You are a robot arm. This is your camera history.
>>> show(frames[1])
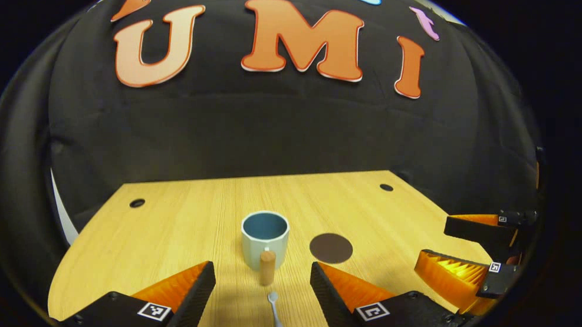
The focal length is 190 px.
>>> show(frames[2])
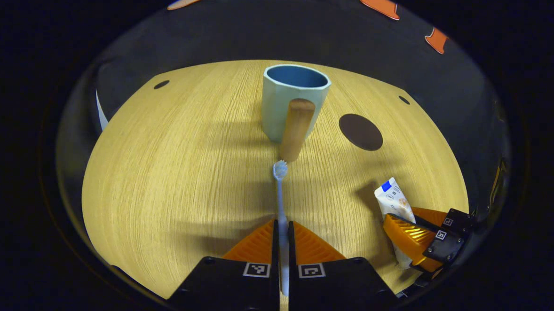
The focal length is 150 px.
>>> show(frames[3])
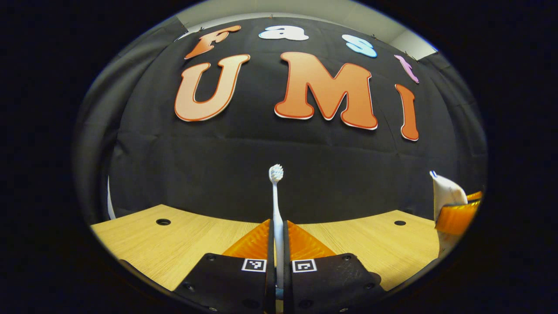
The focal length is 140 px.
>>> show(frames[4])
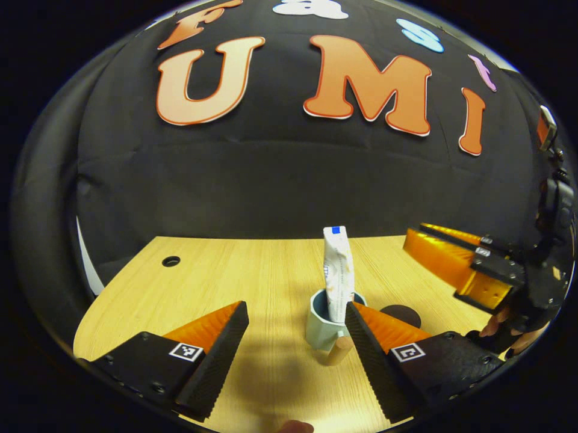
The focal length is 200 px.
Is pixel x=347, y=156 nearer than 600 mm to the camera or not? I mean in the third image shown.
Yes.

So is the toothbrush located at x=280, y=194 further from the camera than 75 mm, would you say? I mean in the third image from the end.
Yes.

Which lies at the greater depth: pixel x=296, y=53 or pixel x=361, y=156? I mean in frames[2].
pixel x=296, y=53

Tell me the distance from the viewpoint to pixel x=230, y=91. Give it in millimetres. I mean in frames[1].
497

